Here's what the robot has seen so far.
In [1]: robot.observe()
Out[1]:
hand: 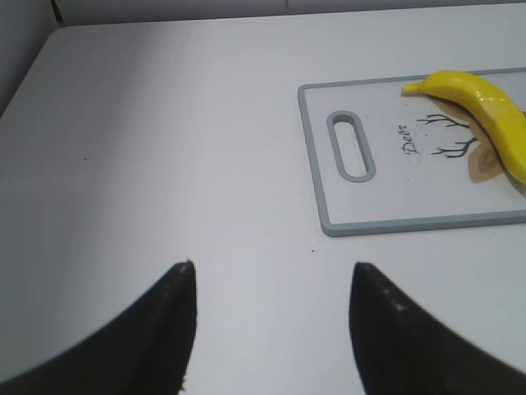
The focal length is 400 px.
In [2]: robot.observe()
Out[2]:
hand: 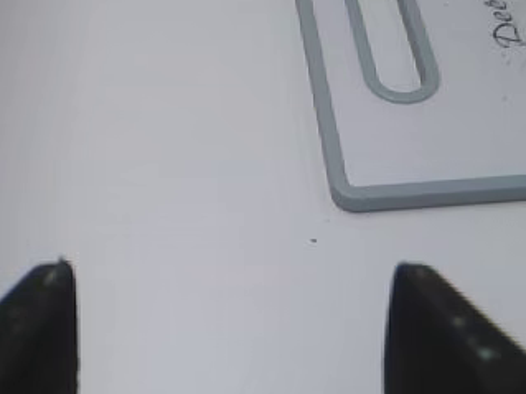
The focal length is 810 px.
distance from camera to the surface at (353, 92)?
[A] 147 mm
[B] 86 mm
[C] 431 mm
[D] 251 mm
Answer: [C]
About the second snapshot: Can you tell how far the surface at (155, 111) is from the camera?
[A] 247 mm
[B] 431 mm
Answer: [B]
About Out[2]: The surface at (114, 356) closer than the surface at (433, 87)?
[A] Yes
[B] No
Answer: [A]
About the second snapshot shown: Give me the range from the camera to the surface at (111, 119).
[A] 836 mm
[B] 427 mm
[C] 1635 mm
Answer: [B]
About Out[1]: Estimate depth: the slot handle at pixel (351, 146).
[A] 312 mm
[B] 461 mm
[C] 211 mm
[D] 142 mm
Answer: [B]
